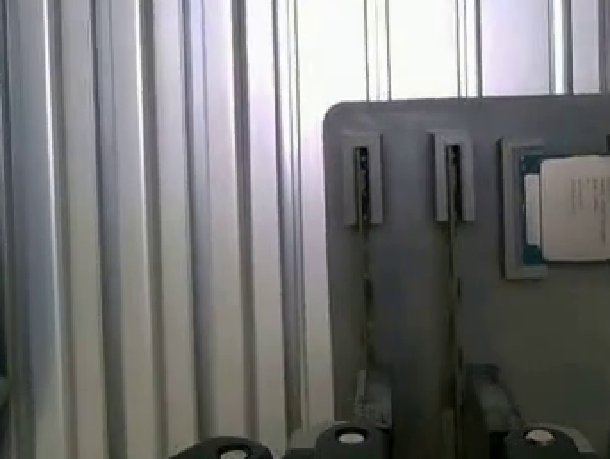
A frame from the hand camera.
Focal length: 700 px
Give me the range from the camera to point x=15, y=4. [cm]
31.9
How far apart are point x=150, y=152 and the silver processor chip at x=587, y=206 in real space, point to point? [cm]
18.8
